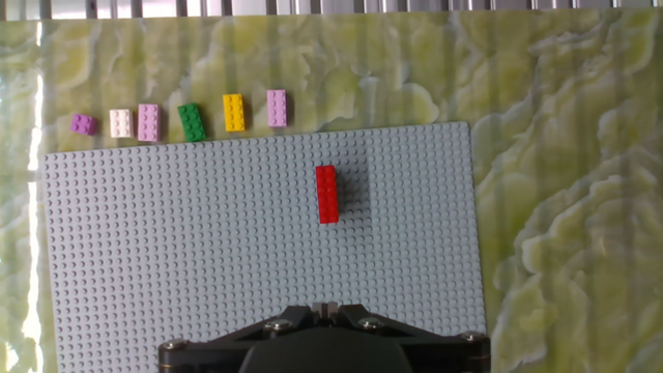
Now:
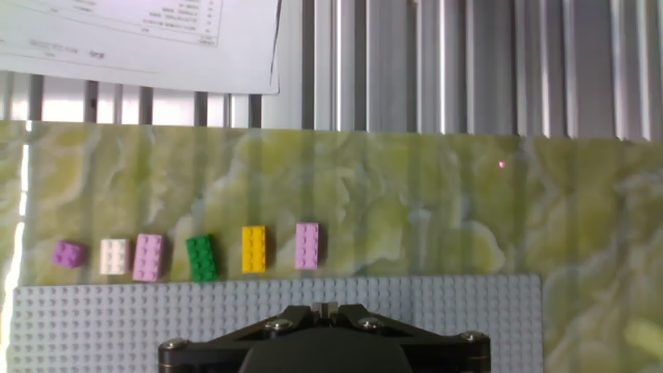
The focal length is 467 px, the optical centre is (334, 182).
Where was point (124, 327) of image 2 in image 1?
[134, 181]
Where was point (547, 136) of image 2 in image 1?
[470, 9]
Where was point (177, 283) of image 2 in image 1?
[174, 144]
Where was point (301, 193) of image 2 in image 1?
[270, 67]
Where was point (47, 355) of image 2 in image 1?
[74, 206]
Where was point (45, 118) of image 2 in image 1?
[54, 17]
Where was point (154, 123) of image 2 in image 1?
[144, 16]
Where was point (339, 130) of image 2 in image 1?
[298, 13]
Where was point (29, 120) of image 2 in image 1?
[41, 19]
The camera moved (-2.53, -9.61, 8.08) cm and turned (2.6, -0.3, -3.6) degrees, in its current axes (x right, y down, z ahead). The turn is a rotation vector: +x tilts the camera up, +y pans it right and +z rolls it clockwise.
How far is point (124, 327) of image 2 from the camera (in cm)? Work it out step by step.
Same point in image 1: (134, 181)
Lens distortion: small
Without the rotation = (134, 181) rotated by (-2.6, 0.3, 3.6) degrees = (137, 190)
Disparity in y = 190 - 327 = -137 px
Pixels from centre = 190 - 182 = 8 px
Depth = (focal length * move down - pixels from centre * move ahead) / disparity = (467 * (-9.61) - 8 * 8.08) / (-137) = (-4487.87 - 64.64) / (-137) = -4552.51 / (-137) = 33.2 cm
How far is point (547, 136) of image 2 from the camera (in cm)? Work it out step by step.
Same point in image 1: (470, 9)
Lens distortion: small
Without the rotation = (470, 9) rotated by (-2.6, 0.3, 3.6) degrees = (480, 41)
Disparity in y = 41 - 136 = -95 px
Pixels from centre = 41 - 182 = -141 px
Depth = (focal length * move down - pixels from centre * move ahead) / disparity = (467 * (-9.61) - (-141) * 8.08) / (-95) = (-4487.87 - (-1139.28)) / (-95) = -3348.59 / (-95) = 35.2 cm
